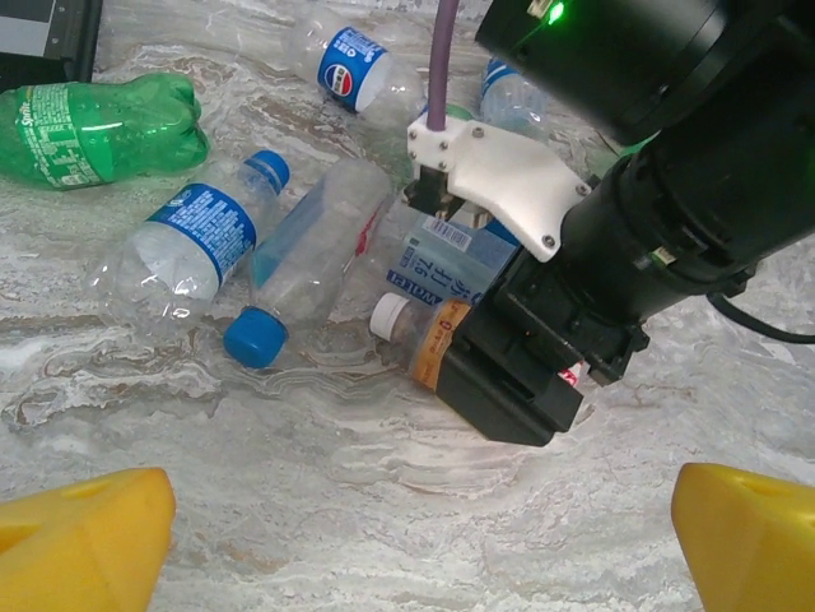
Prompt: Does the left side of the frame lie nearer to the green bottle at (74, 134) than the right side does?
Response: yes

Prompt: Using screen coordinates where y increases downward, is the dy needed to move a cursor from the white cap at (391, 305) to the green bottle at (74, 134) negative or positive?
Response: negative

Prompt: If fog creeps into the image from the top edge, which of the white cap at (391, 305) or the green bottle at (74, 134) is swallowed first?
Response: the green bottle

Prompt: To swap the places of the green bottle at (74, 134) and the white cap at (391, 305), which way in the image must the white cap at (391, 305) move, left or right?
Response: left

